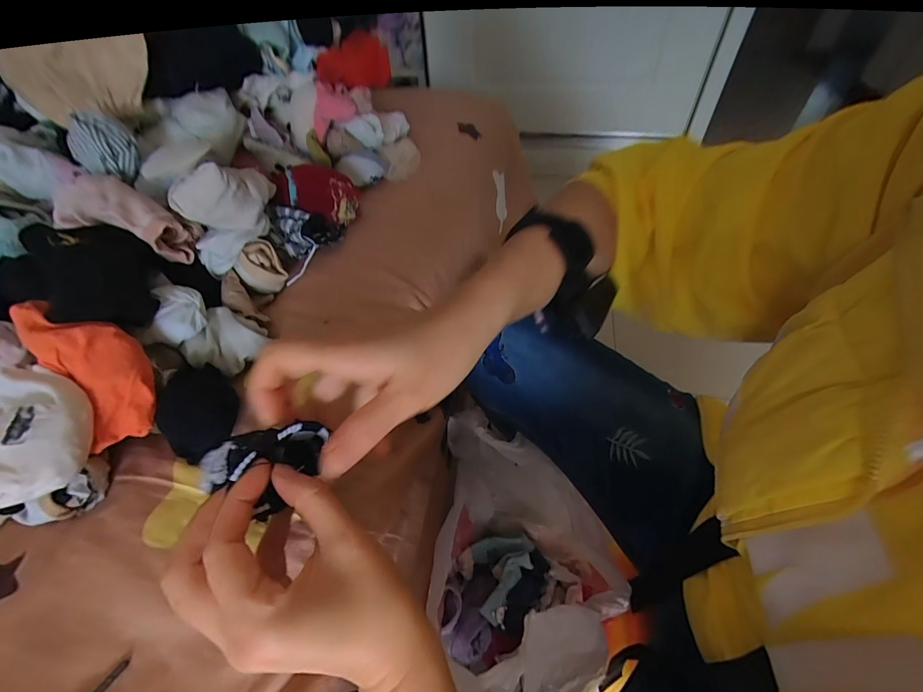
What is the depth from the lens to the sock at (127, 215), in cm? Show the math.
Edges: (53, 195), (191, 236)
Actual size across the line of sight ≈ 12.9 cm
Size in the image = √((191 - 53)² + (236 - 195)²) = 144 px
Focal length ≈ 390 px
Depth = focal length × actual size / size in the image = 390 × 12.9 / 144 = 34.9 cm
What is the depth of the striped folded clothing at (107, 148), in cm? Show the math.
Edges: (66, 136), (140, 157)
Actual size across the line of sight ≈ 7.3 cm
Size in the image = √((140 - 66)² + (157 - 136)²) = 77 px
Depth = focal length × actual size / size in the image = 390 × 7.3 / 77 = 37.0 cm
